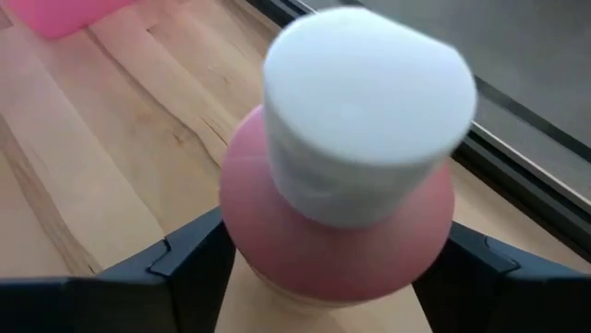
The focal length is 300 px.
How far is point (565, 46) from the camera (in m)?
1.487
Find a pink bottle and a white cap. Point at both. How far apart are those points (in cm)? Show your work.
Pink bottle: at (337, 192), depth ≈ 4.6 cm
White cap: at (370, 89), depth ≈ 4.0 cm
Offset in the image plane ≈ 1.5 cm
Depth offset = 4.6 - 4.0 = 0.6 cm
Distance = sqrt(offset in the image plane^2 + depth offset^2) = sqrt(1.5^2 + 0.6^2) = 1.6 cm
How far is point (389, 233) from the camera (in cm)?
6.3
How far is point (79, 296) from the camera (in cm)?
3.8
